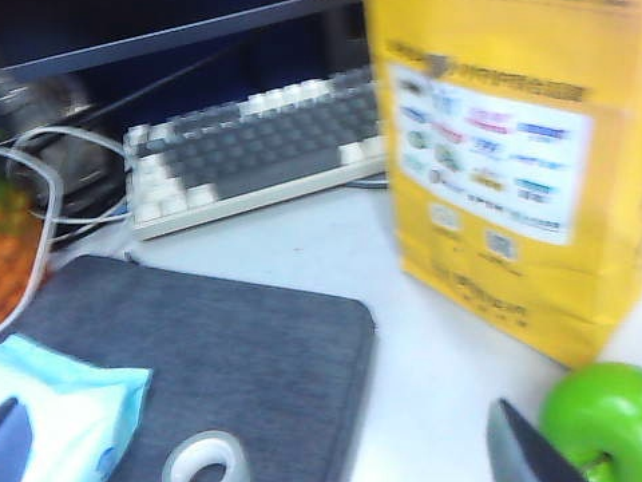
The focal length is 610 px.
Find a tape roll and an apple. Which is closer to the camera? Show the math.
Tape roll: at (206, 449), depth ≈ 35.1 cm
Apple: at (617, 419), depth ≈ 29.2 cm
Compare the depths: 29.2 < 35.1
Closer to the camera: apple
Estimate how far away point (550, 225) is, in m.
0.339
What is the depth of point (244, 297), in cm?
45.6
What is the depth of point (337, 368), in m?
0.397
